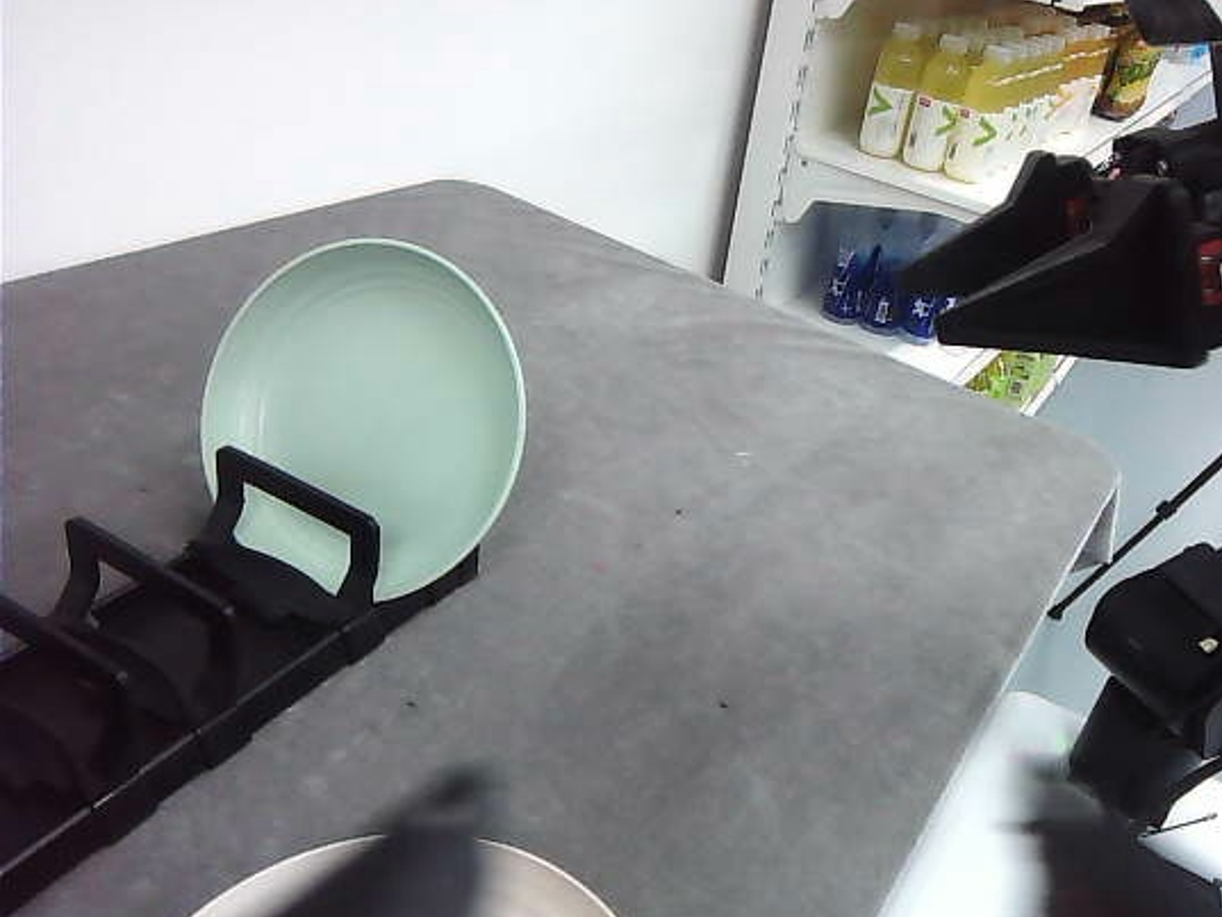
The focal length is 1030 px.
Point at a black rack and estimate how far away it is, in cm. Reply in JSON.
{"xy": [133, 690], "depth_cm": 47.6}
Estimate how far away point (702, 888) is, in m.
0.482
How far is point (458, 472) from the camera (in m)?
0.569
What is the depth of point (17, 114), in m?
0.751
